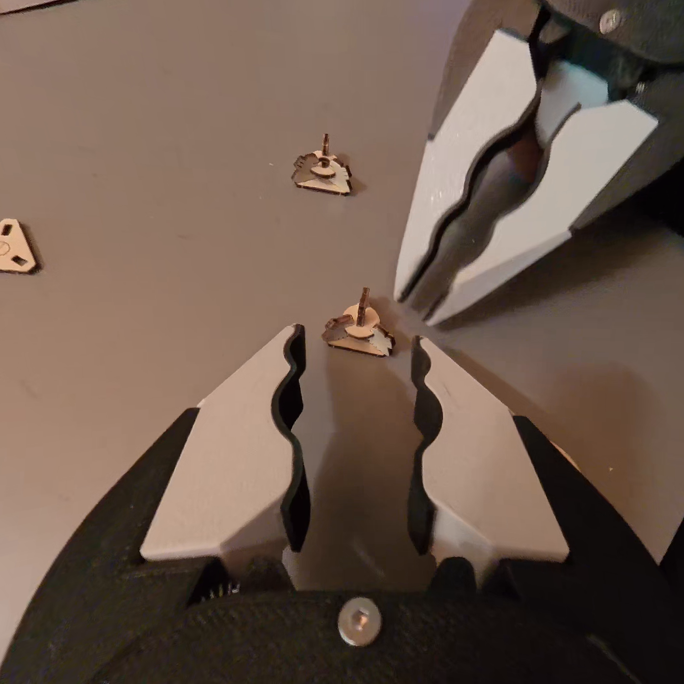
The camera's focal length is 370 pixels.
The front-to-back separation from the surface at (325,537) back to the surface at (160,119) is 82 mm.
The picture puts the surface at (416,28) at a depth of 289 mm.
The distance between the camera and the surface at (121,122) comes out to 215 mm.
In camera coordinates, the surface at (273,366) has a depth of 111 mm.
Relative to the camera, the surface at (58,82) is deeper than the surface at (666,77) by 101 mm.
